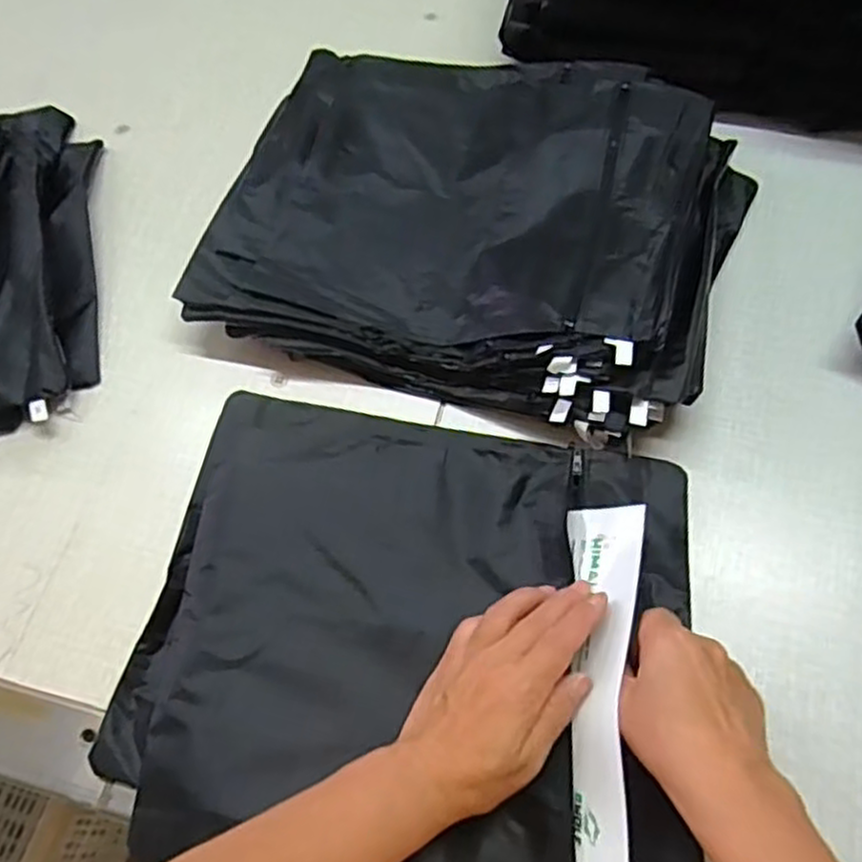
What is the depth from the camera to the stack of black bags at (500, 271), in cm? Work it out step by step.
Edge pixels: (204, 230), (706, 362)
True size across the view ≈ 41.4 cm
Size in the image = √((706 - 204)² + (362 - 230)²) = 519 px
Focal length ≈ 740 px
Distance from the camera = focal length × true size / size in the image = 740 × 41.4 / 519 = 59.0 cm
